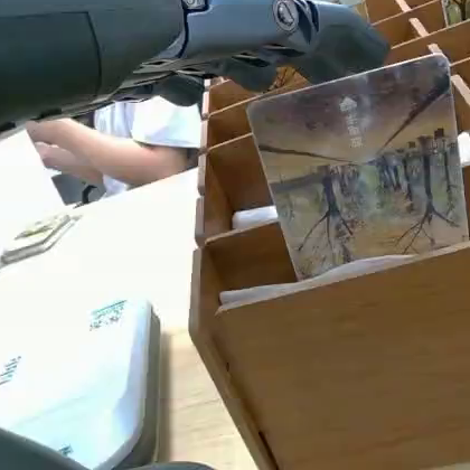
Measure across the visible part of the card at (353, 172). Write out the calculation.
Real span ≈ 4.9 cm
Endpoints: (272, 194), (457, 146)
Apparent span = sqrt((457 - 272)^2 + (194 - 146)^2) = 191 px
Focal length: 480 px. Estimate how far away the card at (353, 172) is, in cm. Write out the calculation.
Distance from the camera = focal length * real span / apparent span = 480 * 4.9 / 191 = 12.3 cm
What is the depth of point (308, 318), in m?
0.12
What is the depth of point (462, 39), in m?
0.18
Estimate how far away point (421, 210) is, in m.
0.13
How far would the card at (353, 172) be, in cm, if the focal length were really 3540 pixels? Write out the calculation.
Distance from the camera = focal length * real span / apparent span = 3540 * 4.9 / 191 = 90.8 cm
